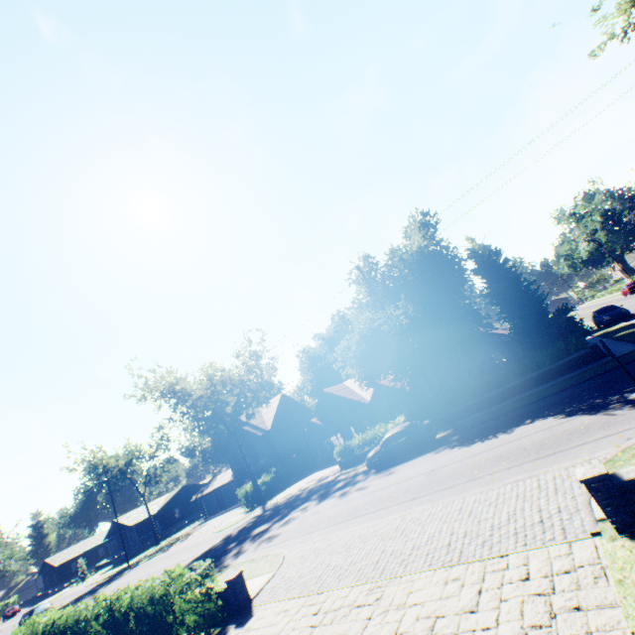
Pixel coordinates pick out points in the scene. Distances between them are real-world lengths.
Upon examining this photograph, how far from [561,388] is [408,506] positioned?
34.0 ft

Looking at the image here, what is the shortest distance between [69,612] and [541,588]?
1974cm

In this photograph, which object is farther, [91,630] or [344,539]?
[91,630]

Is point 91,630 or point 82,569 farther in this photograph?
point 82,569

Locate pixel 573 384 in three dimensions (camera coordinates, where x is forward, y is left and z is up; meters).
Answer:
(15.30, -12.36, -3.23)

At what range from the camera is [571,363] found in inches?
711

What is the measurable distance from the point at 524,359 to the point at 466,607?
59.1 feet

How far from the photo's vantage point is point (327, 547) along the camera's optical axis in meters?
11.2

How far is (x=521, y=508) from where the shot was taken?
7305 millimetres

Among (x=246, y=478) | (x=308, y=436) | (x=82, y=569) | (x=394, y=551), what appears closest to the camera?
(x=394, y=551)

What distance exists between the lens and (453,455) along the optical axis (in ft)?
46.9

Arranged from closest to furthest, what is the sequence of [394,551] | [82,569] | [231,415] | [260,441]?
[394,551]
[231,415]
[260,441]
[82,569]

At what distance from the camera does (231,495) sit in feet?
157

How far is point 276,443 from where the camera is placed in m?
43.4

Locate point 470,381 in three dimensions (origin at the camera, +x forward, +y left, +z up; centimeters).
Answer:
(3002, -1449, -605)

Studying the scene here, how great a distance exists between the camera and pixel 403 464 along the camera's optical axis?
57.7 ft

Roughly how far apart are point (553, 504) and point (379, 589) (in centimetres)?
427

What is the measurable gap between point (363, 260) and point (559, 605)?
22274mm

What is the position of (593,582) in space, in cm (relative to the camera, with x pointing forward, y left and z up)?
(461, -401, -386)

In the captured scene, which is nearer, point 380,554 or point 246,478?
point 380,554

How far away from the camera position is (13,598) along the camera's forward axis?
7838cm

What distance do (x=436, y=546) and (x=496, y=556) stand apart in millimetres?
1789

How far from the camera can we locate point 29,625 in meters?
16.4
